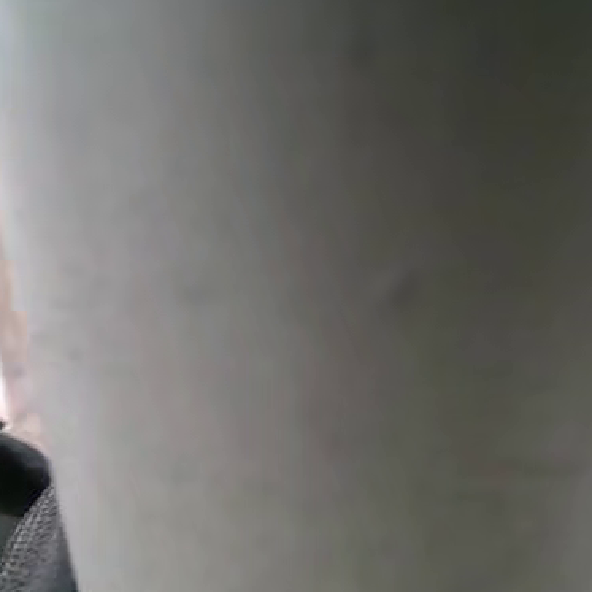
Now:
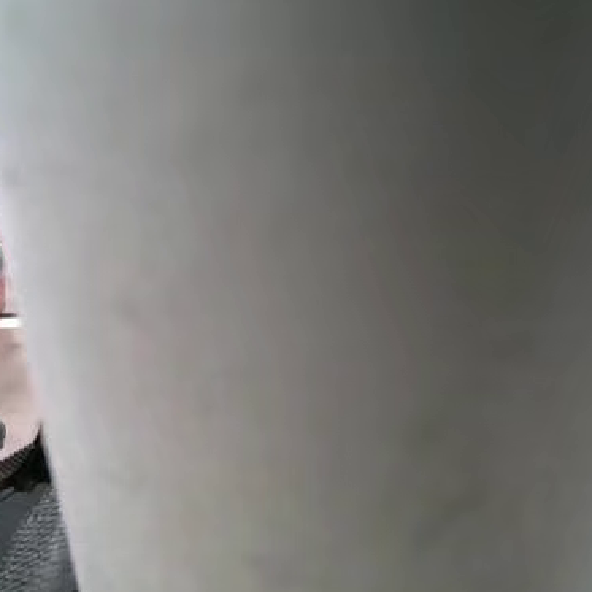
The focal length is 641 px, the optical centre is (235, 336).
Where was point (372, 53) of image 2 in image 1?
out of view
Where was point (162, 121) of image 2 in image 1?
out of view
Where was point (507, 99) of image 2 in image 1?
out of view
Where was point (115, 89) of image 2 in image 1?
out of view
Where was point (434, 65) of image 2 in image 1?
out of view
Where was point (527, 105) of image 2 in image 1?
out of view
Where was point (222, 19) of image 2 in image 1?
out of view
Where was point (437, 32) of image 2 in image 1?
out of view
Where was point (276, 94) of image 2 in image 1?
out of view
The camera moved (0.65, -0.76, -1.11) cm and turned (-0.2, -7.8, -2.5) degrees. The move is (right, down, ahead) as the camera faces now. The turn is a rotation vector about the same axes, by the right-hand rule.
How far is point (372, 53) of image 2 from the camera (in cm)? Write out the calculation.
Same point in image 1: out of view, so can't triangulate
Estimated depth ≈ 4.0 cm
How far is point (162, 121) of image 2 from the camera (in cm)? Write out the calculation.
Same point in image 1: out of view, so can't triangulate
Estimated depth ≈ 4.4 cm
